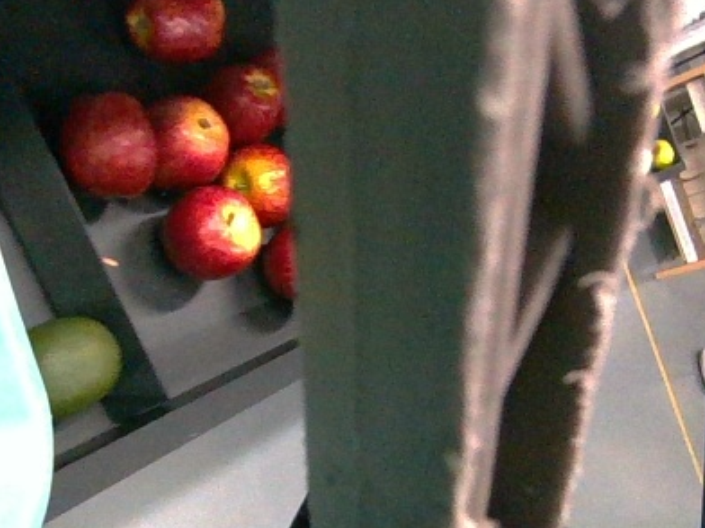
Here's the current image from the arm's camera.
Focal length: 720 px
Input: distance camera pixel column 175, row 320
(Unit: millimetres)
Output: About 579 mm
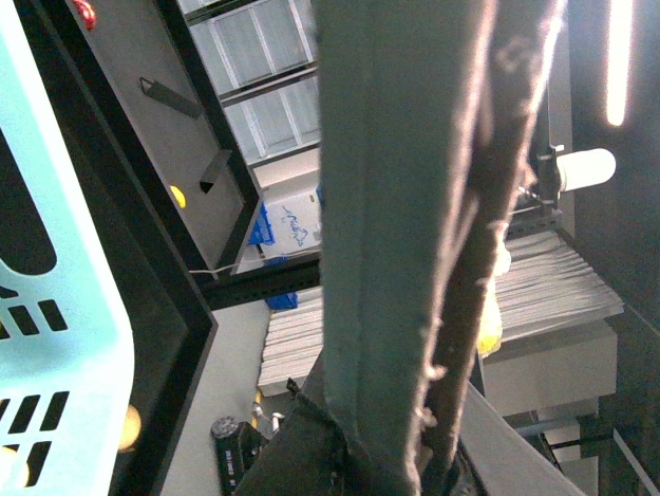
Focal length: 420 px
Input: distance camera pixel column 13, row 270
(Unit: millimetres)
Output: About 228 mm
